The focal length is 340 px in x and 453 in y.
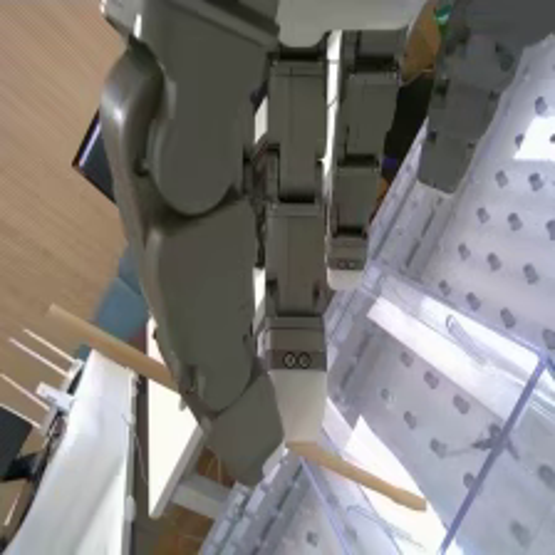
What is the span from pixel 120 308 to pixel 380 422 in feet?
7.775

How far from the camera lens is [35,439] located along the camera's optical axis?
2.428 metres

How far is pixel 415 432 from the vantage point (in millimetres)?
203

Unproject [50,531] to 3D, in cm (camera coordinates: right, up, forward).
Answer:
(-55.1, -46.1, 80.7)

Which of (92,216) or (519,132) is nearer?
(519,132)

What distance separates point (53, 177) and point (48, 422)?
1675 millimetres

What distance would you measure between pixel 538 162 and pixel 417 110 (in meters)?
0.777

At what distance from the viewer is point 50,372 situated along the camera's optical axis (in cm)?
242.1

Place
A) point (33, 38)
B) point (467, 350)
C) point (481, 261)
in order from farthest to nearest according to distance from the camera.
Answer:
point (33, 38), point (481, 261), point (467, 350)

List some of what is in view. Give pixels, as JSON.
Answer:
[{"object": "light wooden chopstick", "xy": [360, 476]}, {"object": "clear container", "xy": [494, 449]}]

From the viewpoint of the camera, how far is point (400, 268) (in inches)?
11.62

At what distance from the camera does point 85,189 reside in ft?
7.542

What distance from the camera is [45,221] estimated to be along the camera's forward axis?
88.75 inches

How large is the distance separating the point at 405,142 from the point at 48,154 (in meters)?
2.284

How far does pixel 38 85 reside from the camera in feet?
6.936

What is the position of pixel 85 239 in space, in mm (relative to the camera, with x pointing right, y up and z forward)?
(-1363, 195, 2351)

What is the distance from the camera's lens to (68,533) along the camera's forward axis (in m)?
0.822

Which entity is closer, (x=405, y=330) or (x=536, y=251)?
(x=536, y=251)
